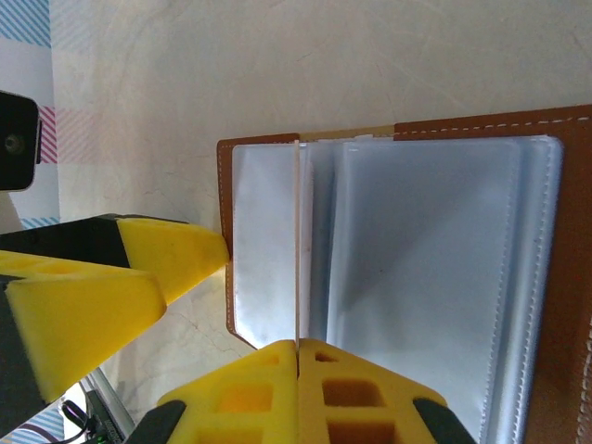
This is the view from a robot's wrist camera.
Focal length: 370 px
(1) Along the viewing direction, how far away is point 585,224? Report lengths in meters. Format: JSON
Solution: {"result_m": 0.080}
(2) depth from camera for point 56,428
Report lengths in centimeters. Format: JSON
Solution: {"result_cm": 64.3}
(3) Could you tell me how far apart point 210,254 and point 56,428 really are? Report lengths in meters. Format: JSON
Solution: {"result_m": 0.692}
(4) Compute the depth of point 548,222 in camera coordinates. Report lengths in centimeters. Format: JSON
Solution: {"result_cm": 8.5}
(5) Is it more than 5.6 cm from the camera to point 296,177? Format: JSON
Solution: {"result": true}
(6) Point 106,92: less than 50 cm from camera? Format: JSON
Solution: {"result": true}
